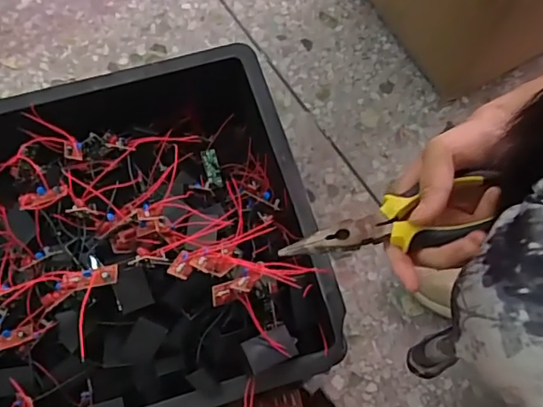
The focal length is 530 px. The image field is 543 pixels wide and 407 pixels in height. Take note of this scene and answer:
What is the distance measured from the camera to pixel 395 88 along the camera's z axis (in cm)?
77.0

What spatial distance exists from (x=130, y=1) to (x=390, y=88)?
1.379 feet

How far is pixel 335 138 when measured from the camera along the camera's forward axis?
73.9 centimetres

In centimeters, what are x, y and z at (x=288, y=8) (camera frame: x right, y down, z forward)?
(2.7, -30.3, 82.1)

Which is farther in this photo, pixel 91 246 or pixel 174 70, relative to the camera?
pixel 174 70

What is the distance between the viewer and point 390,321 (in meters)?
0.654

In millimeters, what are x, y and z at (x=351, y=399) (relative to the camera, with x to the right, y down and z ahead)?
(93, 230, 622)

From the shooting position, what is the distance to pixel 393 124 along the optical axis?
74.9 cm

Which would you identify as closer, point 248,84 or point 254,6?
point 248,84

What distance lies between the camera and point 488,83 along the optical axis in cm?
76.3

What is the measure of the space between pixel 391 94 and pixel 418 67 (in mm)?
64

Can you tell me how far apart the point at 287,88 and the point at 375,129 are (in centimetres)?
14.0

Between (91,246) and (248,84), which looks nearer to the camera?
(91,246)

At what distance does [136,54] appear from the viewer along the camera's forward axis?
2.572 ft

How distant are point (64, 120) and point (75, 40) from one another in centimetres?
26.9

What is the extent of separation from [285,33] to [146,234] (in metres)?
0.458

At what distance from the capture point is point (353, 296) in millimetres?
666

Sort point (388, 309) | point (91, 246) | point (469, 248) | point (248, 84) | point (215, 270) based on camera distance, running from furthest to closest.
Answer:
point (388, 309)
point (248, 84)
point (91, 246)
point (215, 270)
point (469, 248)

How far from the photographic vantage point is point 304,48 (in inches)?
31.19

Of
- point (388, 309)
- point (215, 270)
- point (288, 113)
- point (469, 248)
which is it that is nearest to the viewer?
point (469, 248)

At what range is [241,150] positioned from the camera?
691 millimetres

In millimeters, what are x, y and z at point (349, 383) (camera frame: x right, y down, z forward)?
(93, 214, 628)

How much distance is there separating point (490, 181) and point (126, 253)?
0.304m
